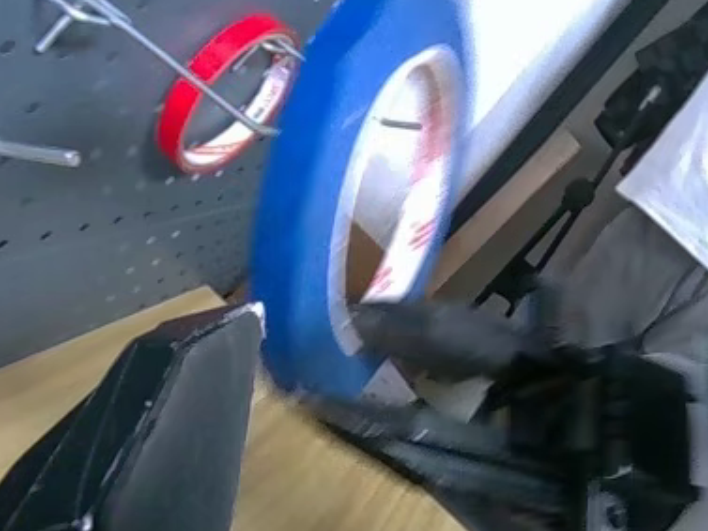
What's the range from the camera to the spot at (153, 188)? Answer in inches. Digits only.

16

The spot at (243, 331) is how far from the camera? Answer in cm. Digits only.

10

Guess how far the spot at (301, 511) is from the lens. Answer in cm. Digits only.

45

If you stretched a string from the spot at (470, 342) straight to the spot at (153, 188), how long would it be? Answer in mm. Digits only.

263

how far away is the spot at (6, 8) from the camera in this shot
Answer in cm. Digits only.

24

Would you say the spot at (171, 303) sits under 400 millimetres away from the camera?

no

